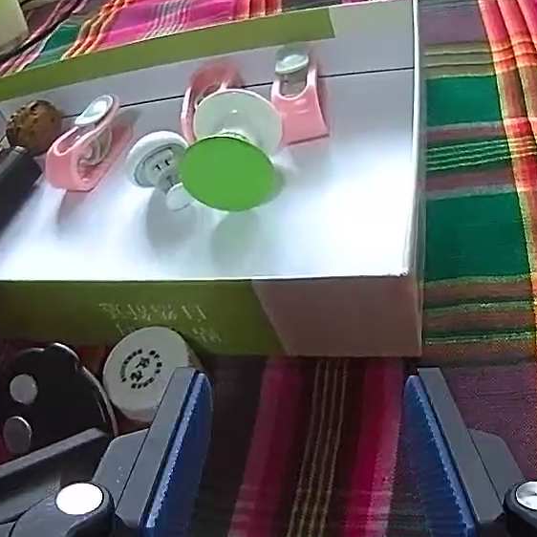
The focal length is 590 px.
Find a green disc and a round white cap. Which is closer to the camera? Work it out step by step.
Green disc: at (223, 172), depth ≈ 20.0 cm
Round white cap: at (139, 371), depth ≈ 15.5 cm
Depths: 15.5 < 20.0
Closer to the camera: round white cap
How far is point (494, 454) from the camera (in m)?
0.089
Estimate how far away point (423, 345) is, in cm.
15.9
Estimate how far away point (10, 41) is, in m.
0.426
